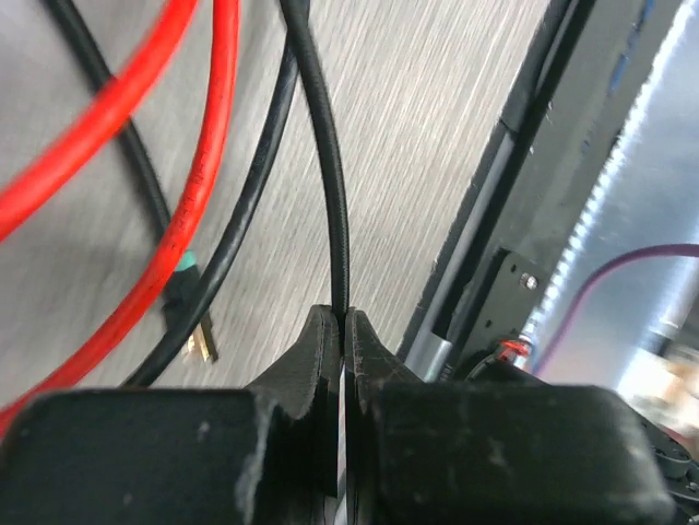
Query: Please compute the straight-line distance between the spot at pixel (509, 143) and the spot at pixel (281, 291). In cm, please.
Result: 18
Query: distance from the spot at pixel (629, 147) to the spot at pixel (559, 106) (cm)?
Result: 12
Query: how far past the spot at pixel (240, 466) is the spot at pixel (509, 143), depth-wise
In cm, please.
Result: 24
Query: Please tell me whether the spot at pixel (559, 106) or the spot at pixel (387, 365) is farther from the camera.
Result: spot at pixel (559, 106)
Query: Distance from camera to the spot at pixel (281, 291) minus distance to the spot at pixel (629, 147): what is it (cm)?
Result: -16
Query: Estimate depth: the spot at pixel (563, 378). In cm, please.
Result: 43
